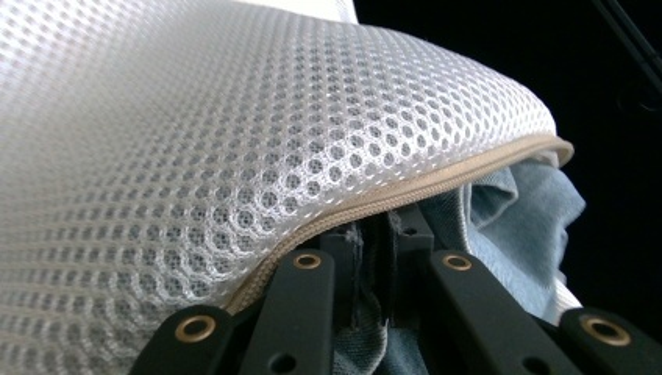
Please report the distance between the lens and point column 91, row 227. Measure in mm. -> 88 millimetres
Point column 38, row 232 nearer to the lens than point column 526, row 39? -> Yes
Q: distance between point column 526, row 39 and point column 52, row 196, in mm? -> 1185 millimetres
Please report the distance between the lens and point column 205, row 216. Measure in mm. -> 82 millimetres
